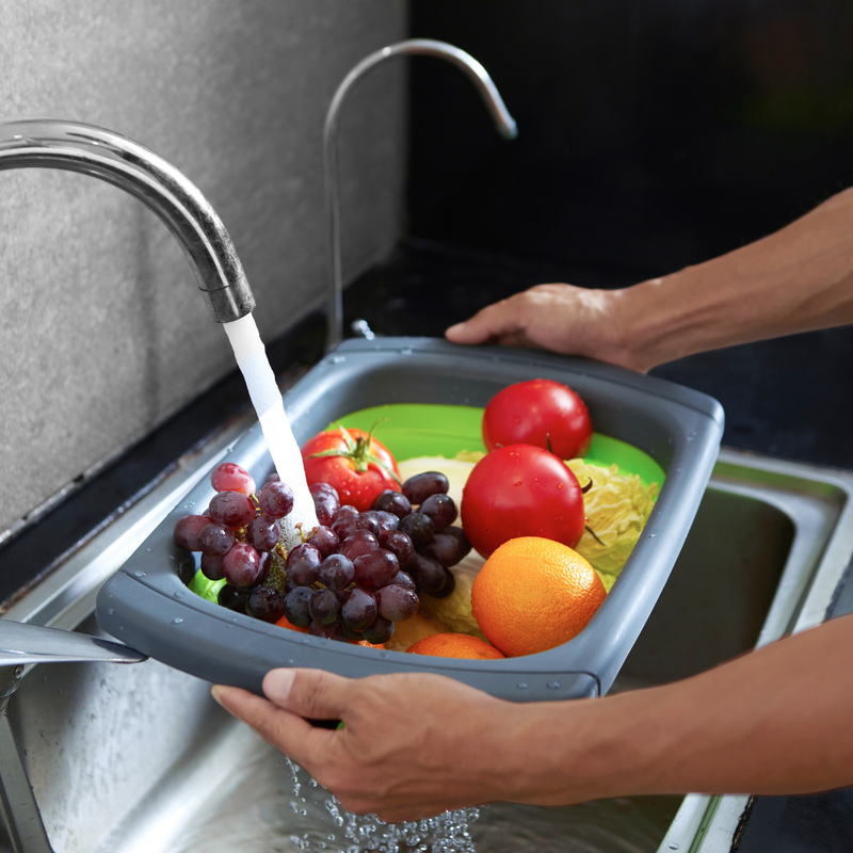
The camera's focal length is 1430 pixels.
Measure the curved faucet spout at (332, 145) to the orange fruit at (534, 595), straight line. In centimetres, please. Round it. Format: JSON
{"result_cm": 48}
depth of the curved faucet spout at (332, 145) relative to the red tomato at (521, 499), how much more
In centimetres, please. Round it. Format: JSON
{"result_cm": 27}
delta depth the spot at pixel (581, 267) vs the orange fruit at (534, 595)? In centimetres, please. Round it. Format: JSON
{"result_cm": 67}
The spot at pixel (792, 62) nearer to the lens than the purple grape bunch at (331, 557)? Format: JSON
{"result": false}
